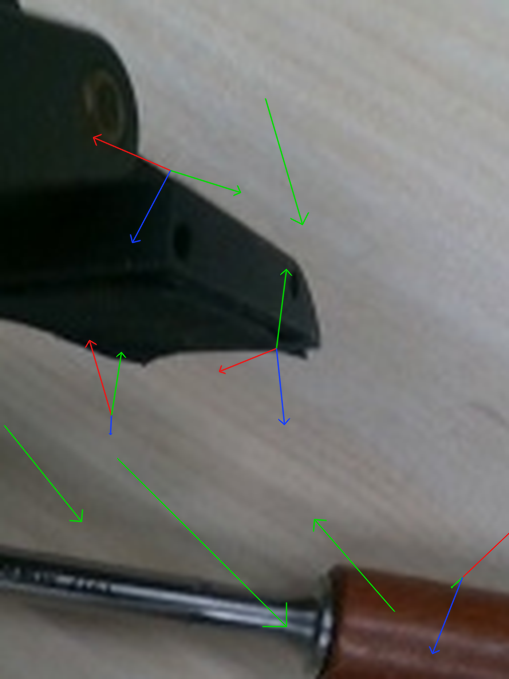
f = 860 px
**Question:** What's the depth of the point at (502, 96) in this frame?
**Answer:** About 14.3 cm.

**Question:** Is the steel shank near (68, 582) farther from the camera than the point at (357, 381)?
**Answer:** No.

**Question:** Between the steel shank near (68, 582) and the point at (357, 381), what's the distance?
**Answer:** About 5.3 cm.

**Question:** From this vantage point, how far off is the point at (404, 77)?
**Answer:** About 14.3 cm.

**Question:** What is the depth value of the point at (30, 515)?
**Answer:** About 12.6 cm.

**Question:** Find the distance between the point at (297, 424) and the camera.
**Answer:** About 13.1 cm.

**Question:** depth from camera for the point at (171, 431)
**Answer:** About 13.0 cm.

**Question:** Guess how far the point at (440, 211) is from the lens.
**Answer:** About 13.9 cm.

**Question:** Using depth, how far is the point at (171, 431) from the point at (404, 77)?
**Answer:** About 6.7 cm.

